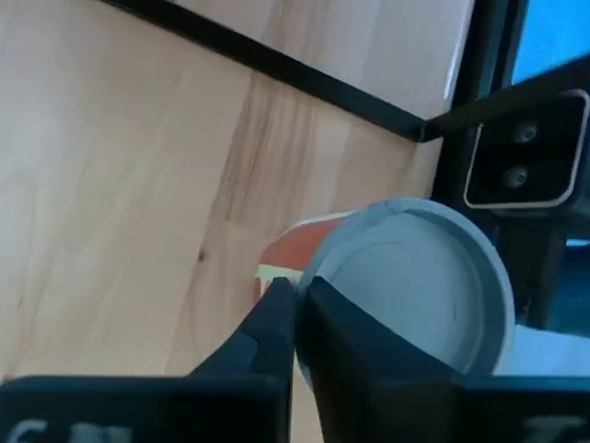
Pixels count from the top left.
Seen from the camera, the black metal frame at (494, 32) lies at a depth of 6.9 inches.
